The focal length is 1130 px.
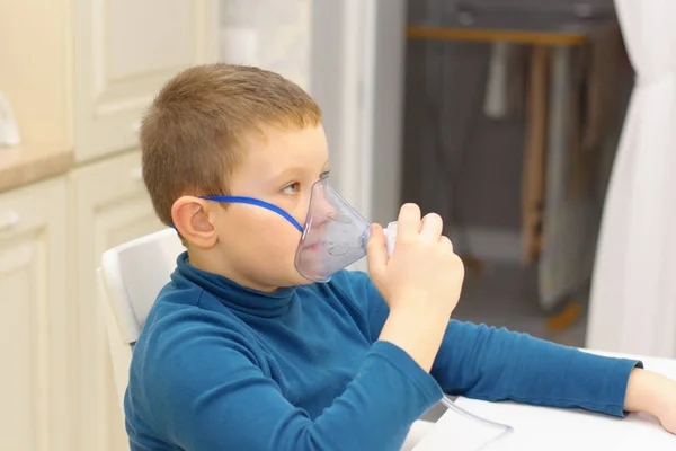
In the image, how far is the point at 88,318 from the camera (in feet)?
7.99

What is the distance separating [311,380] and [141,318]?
0.27 meters

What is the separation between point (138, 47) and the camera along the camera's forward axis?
8.51 feet

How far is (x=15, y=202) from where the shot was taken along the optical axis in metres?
2.13

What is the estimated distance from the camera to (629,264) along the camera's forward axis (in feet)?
9.05

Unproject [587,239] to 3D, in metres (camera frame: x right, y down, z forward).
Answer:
(1.00, 0.06, 4.51)

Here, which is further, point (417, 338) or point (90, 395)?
point (90, 395)

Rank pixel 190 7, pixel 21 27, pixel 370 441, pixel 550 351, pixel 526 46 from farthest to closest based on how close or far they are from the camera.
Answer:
pixel 526 46
pixel 190 7
pixel 21 27
pixel 550 351
pixel 370 441

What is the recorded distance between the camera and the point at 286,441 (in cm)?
102

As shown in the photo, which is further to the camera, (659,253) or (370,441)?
(659,253)

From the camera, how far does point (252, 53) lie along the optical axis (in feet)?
9.64

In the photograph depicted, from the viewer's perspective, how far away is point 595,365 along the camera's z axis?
1312 millimetres

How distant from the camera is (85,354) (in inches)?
96.0

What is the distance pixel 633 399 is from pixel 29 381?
54.5 inches

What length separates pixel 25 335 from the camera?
7.32ft

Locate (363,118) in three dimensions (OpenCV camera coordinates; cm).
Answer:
(7, -29, 308)

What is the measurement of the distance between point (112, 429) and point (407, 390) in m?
1.66

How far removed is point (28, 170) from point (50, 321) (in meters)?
0.34

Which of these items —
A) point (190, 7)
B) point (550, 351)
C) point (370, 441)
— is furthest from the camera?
point (190, 7)

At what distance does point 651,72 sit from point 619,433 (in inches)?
64.8

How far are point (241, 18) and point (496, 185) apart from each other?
2.33 metres

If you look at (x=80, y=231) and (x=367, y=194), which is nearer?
(x=80, y=231)

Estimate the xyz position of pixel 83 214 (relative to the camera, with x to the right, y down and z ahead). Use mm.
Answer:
(-538, -23, 2385)
